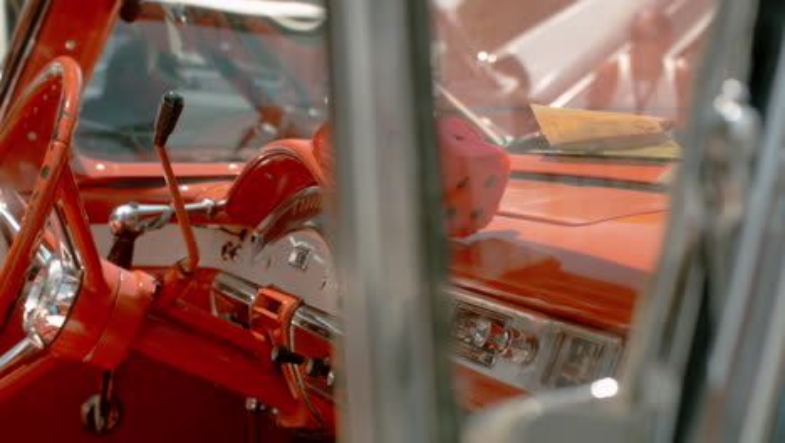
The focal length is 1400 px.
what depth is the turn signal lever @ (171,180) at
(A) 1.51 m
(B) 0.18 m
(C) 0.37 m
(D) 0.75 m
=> (A) 1.51 m
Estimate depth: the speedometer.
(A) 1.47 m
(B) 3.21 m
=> (A) 1.47 m
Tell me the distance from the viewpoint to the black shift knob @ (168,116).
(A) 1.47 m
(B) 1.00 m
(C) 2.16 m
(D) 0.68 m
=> (A) 1.47 m
